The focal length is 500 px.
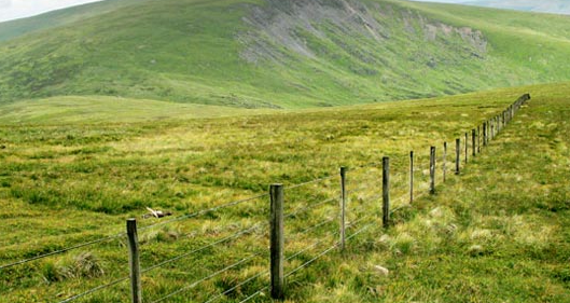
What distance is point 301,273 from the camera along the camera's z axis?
10694 millimetres

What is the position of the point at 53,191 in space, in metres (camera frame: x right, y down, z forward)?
(-9.59, 1.65, 20.52)

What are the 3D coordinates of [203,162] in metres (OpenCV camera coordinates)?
(-4.91, 0.65, 29.80)

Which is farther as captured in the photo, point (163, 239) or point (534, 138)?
point (534, 138)

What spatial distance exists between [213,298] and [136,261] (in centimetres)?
281

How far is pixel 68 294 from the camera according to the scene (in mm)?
9860

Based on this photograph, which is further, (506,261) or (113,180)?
(113,180)

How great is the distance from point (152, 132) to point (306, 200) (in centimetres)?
3614

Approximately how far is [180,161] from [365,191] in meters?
13.5

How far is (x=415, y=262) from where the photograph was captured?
11782 millimetres

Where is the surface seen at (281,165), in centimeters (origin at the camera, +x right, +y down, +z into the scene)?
(-19, 80, 2839)

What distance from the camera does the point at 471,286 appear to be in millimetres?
10206

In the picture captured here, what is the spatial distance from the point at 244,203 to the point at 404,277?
29.8ft

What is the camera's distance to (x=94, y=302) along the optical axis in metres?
9.30

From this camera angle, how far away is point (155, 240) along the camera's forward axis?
46.2 ft

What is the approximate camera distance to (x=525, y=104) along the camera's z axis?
3119 inches

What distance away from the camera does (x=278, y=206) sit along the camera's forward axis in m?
9.02

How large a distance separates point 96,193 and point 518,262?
15.7 meters

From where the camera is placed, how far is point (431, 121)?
59385 millimetres

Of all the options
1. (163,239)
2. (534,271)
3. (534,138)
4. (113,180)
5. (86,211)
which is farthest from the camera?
(534,138)

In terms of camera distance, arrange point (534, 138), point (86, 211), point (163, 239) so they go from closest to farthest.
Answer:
point (163, 239), point (86, 211), point (534, 138)

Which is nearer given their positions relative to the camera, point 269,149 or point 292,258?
point 292,258

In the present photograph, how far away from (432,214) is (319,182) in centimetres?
779
